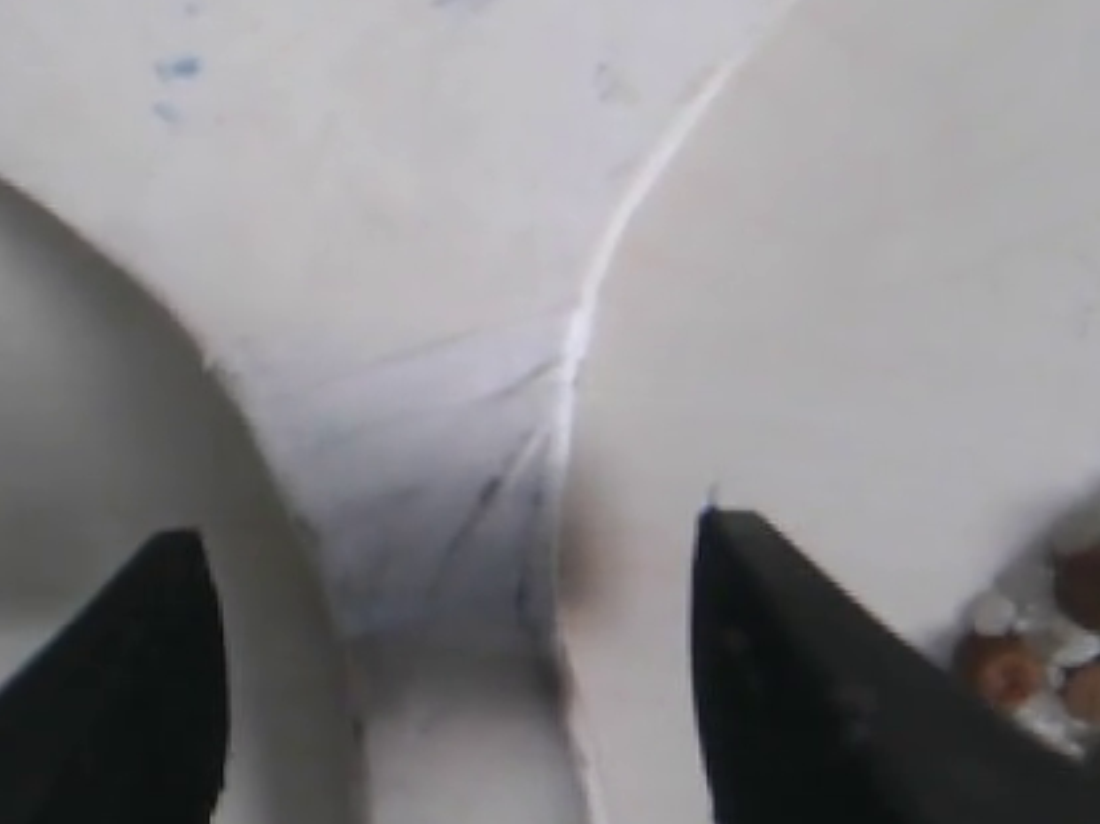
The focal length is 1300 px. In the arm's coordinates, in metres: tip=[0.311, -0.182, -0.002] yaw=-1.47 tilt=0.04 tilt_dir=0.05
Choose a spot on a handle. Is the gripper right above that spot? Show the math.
Handle: at (442, 756)
Where the gripper would land: (454, 602)
Error right in the image ≈ -0.001 m
Error up in the image ≈ -0.016 m
Image right, in the arm's axes = (cos(yaw), sin(yaw)) = (cos(-1.47), sin(-1.47)) = (0.101, -0.995)
Image up, in the arm's axes = (-sin(yaw), cos(yaw)) = (0.995, 0.101)
Move = error right × image right + error up × image up = -0.001 × (0.101, -0.995) + (-0.016) × (0.995, 0.101) = (-0.016, -0.001) m
New position = tip + move = (0.311, -0.182) + (-0.016, -0.001) = (0.295, -0.183) m
Distance to move = √((-0.016)² + (-0.001)²) = 0.016 m
Lined up (within 0.02 m)? 0.016 < 0.02, so yes
